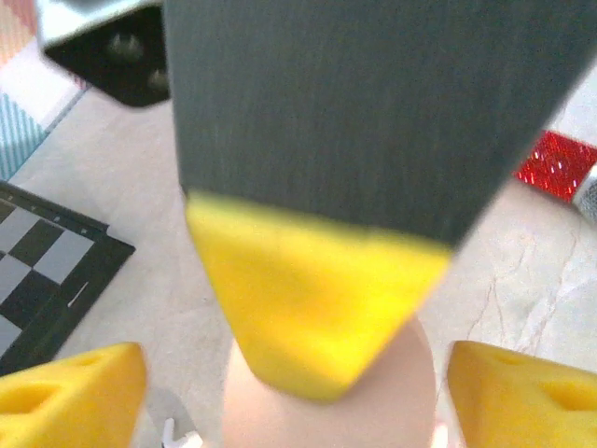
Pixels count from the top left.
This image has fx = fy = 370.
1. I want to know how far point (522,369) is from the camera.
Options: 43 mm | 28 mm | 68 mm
68 mm
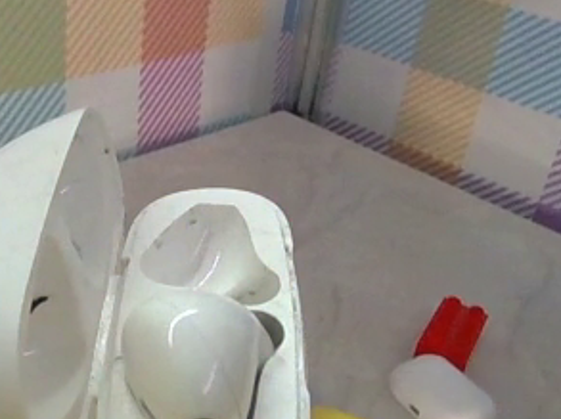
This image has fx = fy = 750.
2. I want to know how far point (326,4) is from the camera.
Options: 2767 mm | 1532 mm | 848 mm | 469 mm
848 mm
